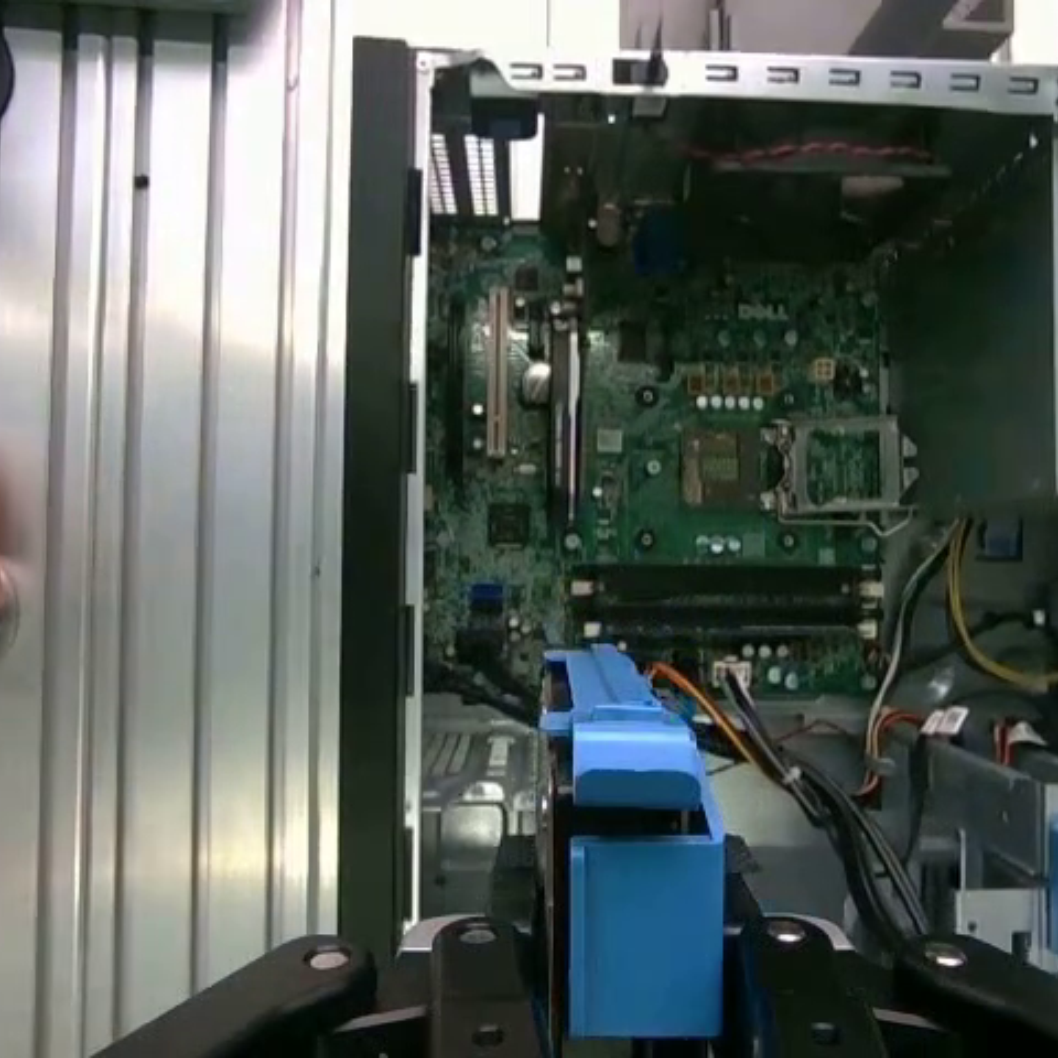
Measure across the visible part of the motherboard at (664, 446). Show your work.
Physical size ~ 20.4 cm
Endpoints: (649, 658), (677, 268)
Size in pixels = sqrt((677 - 649)**2 + (658 - 268)**2) = 391 px
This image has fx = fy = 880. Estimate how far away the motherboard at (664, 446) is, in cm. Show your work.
Depth = focal length * physical size / size in pixels = 880 * 20.4 / 391 = 45.9 cm
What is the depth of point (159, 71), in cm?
47.4
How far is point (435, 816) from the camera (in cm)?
45.9
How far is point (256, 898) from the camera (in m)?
0.460
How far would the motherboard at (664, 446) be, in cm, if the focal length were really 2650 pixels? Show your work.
Depth = focal length * physical size / size in pixels = 2650 * 20.4 / 391 = 138.3 cm
